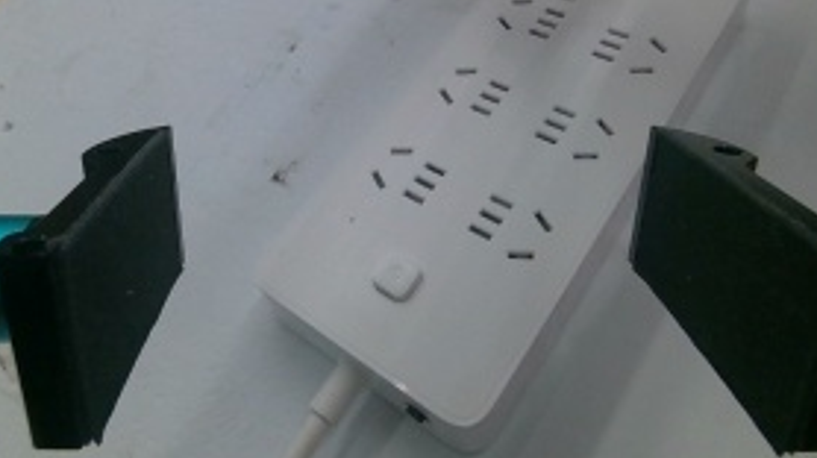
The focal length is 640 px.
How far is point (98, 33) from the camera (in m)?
0.35
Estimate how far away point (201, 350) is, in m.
0.23
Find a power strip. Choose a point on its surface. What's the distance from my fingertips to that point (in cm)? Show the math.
Where the fingertips would meet: at (404, 200), depth ≈ 11.4 cm
Power strip: at (424, 277), depth ≈ 19.4 cm
Forward = object depth - fingertip depth = 19.4 - 11.4 = 8.0 cm
Right of the fingertips ≈ 1.3 cm
Down from the fingertips ≈ 2.9 cm
Distance = √(forward² + right² + down²) = √(8.0² + 1.3² + 2.9²) = 8.6 cm
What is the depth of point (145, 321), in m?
0.09
